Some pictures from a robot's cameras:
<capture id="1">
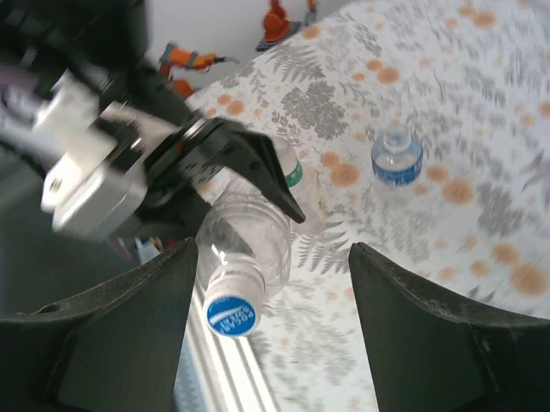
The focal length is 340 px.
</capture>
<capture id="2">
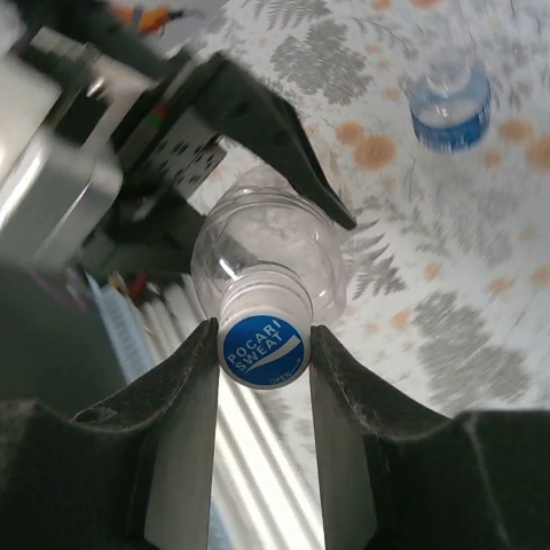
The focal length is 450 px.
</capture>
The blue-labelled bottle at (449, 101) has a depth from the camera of 35.5 cm.
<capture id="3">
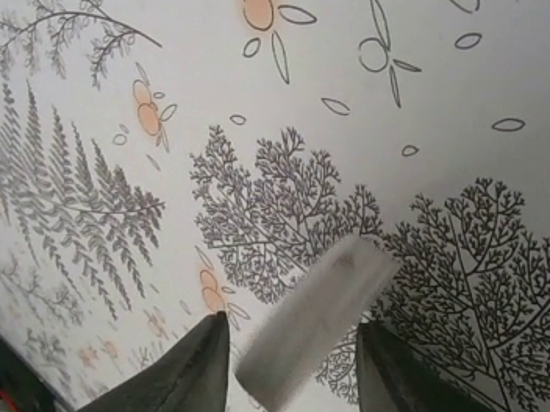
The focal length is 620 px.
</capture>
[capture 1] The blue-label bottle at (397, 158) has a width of 6.1 cm.
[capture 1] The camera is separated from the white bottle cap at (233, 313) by 16.8 cm.
